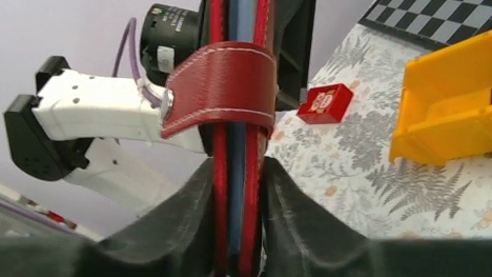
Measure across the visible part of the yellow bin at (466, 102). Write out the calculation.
Real size ≈ 13.3 cm
Edges: (456, 43), (473, 156)
Size in pixels = √((473 − 456)² + (156 − 43)²) = 114 px
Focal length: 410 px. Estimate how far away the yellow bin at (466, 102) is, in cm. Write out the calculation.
Depth = focal length × real size ÷ size in pixels = 410 × 13.3 ÷ 114 = 47.8 cm
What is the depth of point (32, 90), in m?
0.791
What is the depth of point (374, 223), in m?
0.534
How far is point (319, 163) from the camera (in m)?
0.704
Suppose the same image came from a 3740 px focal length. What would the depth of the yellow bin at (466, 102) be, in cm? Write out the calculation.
Depth = focal length × real size ÷ size in pixels = 3740 × 13.3 ÷ 114 = 436.3 cm
